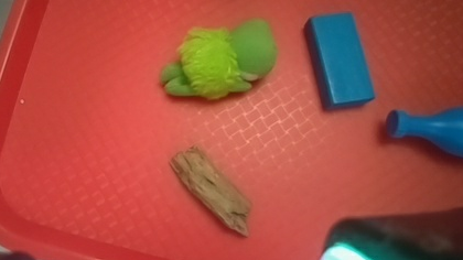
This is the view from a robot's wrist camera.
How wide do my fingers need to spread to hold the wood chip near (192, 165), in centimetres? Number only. 2.1
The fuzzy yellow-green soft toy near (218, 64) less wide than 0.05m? Yes
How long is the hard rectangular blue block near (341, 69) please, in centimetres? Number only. 6.1
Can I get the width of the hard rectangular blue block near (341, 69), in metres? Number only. 0.032
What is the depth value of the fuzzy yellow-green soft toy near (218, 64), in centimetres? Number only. 20.7
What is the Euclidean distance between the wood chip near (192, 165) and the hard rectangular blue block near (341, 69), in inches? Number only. 4.3
